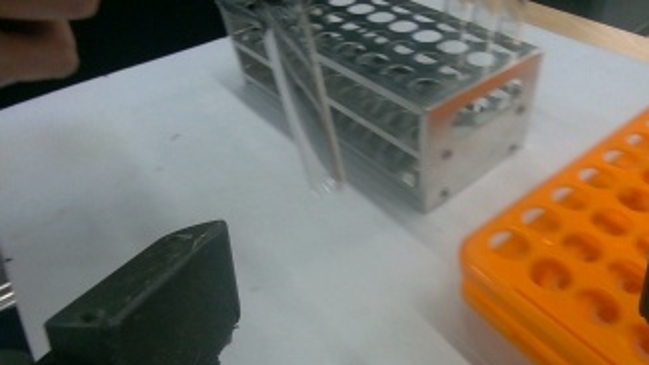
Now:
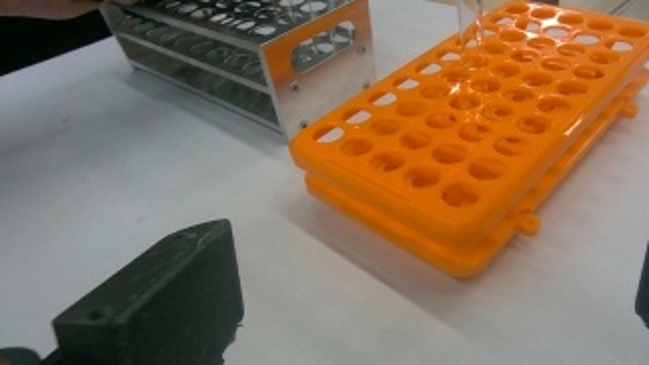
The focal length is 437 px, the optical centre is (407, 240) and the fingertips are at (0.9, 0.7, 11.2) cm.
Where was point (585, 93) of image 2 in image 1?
out of view
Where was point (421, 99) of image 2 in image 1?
[620, 207]
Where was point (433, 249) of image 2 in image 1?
out of view
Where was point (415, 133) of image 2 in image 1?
[622, 262]
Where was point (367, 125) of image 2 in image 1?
[547, 231]
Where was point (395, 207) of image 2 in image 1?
out of view
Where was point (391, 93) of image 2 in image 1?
[574, 187]
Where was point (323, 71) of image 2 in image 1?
[477, 134]
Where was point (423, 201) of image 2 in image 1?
out of view
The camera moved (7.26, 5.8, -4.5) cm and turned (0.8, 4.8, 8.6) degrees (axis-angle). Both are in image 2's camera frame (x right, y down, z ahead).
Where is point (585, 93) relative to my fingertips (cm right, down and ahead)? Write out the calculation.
Match in image 1: out of view, so can't triangulate
Depth by eye ≈ 24.8 cm
Right of the camera = (x − centre x) × depth / focal length = (585 − 407) × 24.8 / 437 = 10.1 cm
Down from the camera = (y − centre y) × depth / focal length = (93 − 240) × 24.8 / 437 = -8.3 cm
Offset = (right, down, depth) − fingertips = (10.1, -8.3, 24.8) − (0.9, 0.7, 11.2) = (9.2, -9.0, 13.6) cm
Between the fingers? no
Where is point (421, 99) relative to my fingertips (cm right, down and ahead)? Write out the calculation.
Match in image 1: (620, 207)
Lens distortion: small
Corrected for the turn = (620, 207) rotated by (-0.8, -4.8, -8.6) degrees = (570, 187)
Disparity in x = 570 − 421 = 149 px
Pixels from centre = 570 − 407 = 163 px
Depth = (focal length × move right − pixels from centre × move ahead) / disparity = (437 × 7.26 − 163 × (-4.5)) / 149 = (3172.62 − (-733.5)) / 149 = 3906.12 / 149 = 26.2 cm
Right of the camera = (x − centre x) × depth / focal length = (421 − 407) × 26.2 / 437 = 0.8 cm
Down from the camera = (y − centre y) × depth / focal length = (99 − 240) × 26.2 / 437 = -8.5 cm
Offset = (right, down, depth) − fingertips = (0.8, -8.5, 26.2) − (0.9, 0.7, 11.2) = (-0.1, -9.2, 15.0) cm
Between the fingers? no
